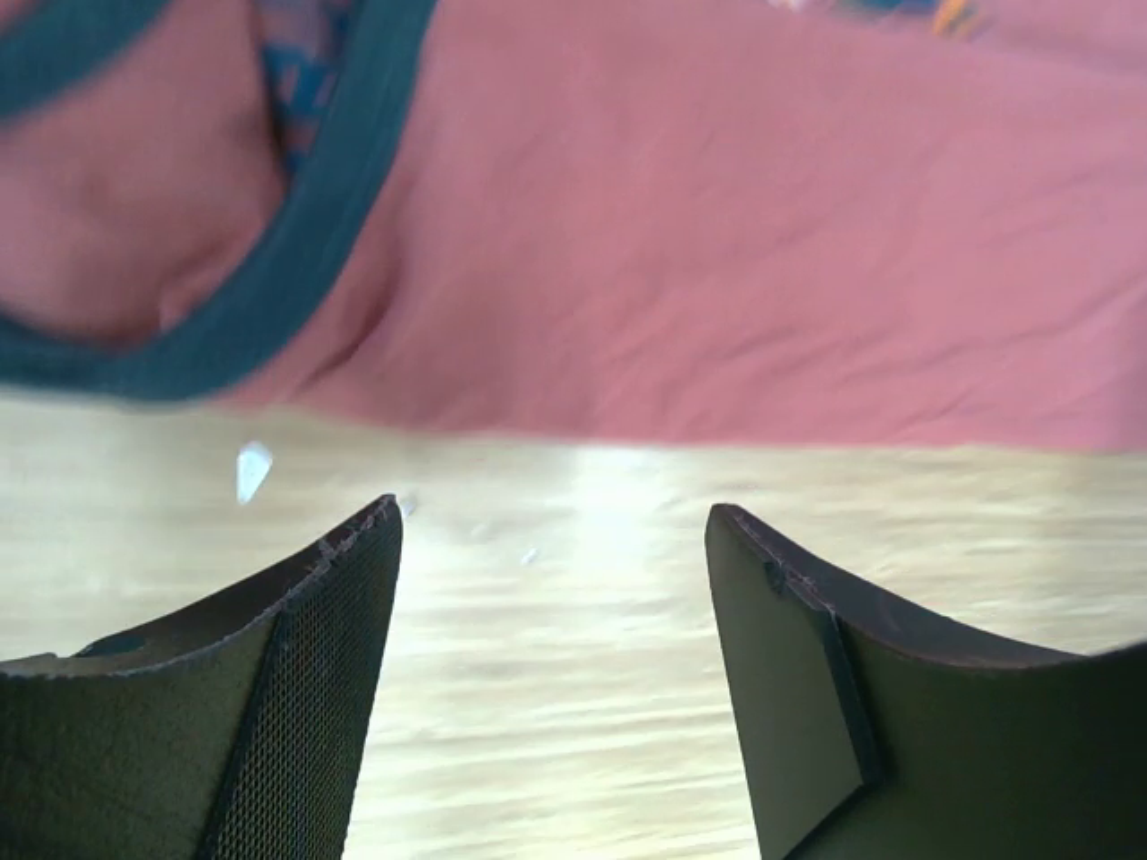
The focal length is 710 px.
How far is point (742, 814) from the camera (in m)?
0.295
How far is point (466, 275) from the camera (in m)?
0.211
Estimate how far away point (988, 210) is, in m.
0.264
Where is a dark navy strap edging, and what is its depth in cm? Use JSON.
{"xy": [314, 233], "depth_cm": 18.9}
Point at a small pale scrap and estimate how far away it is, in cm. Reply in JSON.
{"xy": [251, 470], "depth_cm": 20.4}
